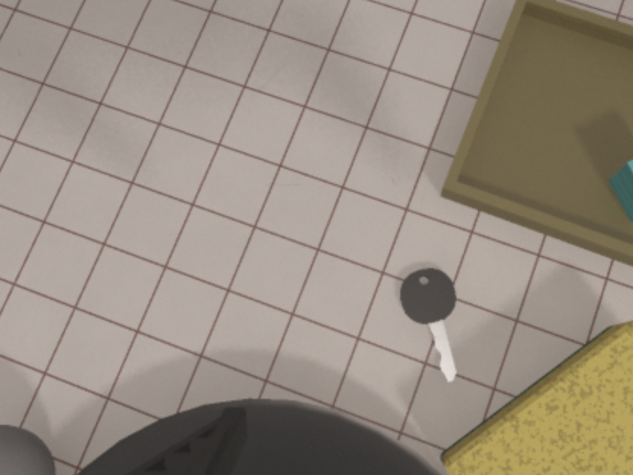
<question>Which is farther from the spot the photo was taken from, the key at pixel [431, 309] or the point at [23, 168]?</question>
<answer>The point at [23, 168].</answer>
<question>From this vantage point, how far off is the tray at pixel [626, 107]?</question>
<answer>25.3cm.</answer>
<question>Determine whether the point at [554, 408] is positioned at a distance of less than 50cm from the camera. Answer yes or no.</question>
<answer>Yes.</answer>
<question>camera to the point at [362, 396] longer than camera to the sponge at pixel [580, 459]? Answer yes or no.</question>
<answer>Yes.</answer>
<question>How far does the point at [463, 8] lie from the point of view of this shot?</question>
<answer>27.9cm.</answer>
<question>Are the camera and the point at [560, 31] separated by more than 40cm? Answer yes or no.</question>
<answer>No.</answer>
